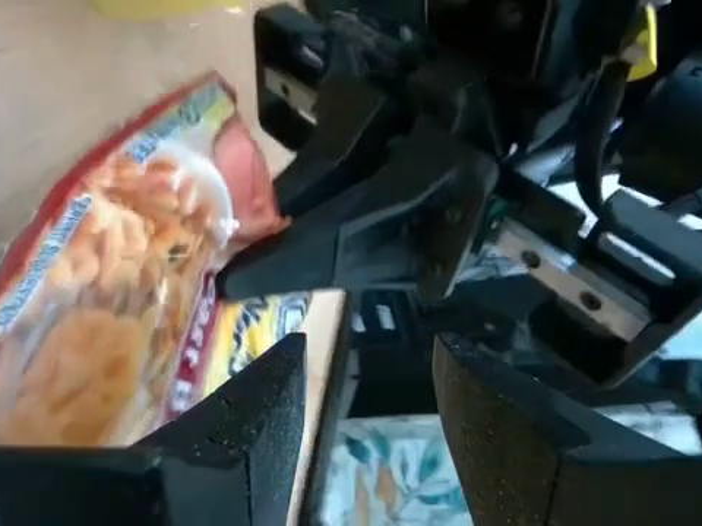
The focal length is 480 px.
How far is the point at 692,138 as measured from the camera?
17.5 centimetres

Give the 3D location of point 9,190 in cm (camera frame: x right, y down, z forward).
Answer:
(-10.1, -2.1, 13.4)

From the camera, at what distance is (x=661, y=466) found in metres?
0.044

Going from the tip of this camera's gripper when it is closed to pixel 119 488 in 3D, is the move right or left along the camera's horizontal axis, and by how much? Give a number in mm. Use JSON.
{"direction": "left", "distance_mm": 21}

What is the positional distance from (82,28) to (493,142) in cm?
15.5

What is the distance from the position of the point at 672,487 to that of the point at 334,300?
0.372 metres

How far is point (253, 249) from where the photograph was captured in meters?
0.132

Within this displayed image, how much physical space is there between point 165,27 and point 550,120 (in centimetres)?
18.2

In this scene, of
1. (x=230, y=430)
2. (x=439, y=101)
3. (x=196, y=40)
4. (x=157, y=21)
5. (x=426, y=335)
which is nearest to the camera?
(x=230, y=430)

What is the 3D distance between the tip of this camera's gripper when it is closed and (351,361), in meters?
0.326

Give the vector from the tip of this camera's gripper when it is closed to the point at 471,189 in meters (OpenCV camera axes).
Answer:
(0.031, -0.041, 0.029)

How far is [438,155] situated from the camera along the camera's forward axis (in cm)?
14.1

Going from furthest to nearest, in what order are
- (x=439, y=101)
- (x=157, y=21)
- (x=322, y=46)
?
(x=157, y=21), (x=322, y=46), (x=439, y=101)

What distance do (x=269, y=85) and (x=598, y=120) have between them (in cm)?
12.7

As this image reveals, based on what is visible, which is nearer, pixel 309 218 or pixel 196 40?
pixel 309 218

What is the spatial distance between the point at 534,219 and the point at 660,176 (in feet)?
0.250

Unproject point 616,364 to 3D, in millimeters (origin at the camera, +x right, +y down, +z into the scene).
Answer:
(76, 29, 139)

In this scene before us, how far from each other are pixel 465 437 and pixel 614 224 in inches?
2.95

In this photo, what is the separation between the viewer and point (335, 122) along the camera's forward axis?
0.158 metres

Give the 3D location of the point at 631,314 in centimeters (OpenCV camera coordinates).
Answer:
(7.3, 1.4, 12.8)

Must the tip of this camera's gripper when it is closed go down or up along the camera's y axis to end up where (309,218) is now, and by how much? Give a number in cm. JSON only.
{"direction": "up", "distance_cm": 3.3}

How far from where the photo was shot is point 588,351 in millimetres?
148

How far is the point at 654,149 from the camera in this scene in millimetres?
183

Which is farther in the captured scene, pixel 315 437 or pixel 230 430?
pixel 315 437

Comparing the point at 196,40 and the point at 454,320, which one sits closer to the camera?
the point at 196,40

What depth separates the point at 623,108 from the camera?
18.7 centimetres

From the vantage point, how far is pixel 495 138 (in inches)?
6.04
